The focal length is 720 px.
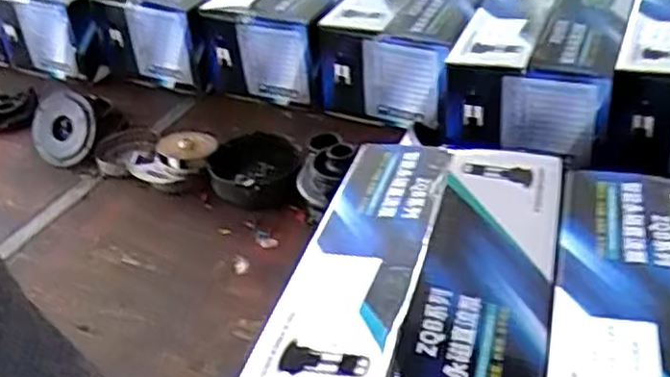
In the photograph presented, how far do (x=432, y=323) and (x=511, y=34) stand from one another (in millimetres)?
689

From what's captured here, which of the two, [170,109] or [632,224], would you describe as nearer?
[632,224]

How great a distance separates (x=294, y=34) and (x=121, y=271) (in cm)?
45.5

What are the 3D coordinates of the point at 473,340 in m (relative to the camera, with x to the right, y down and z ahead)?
(0.114, 0.125, 0.591)

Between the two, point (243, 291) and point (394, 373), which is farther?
point (243, 291)

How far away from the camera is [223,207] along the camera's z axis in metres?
1.058

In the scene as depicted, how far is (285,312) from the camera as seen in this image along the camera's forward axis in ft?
2.069

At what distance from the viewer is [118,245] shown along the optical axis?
3.321ft

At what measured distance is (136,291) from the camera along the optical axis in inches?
37.19

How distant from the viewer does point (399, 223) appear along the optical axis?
0.719 meters

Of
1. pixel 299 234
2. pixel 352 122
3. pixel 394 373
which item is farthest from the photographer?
pixel 352 122

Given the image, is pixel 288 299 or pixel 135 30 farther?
pixel 135 30

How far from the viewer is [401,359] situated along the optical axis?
1.885 feet

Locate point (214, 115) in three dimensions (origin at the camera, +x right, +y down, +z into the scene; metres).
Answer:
(-0.214, -0.129, 1.274)

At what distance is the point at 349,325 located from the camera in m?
0.606

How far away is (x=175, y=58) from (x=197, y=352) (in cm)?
62.9

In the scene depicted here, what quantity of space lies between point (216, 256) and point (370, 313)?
401 millimetres

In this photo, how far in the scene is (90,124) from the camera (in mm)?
1160

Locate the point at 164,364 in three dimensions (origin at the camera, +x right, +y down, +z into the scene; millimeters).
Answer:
(-195, 202, 833)

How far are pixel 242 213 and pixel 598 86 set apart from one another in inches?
20.94

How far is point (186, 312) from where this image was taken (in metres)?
0.900

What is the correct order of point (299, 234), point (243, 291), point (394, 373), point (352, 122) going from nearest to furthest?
point (394, 373), point (243, 291), point (299, 234), point (352, 122)

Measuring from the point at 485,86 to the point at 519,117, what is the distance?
0.227ft
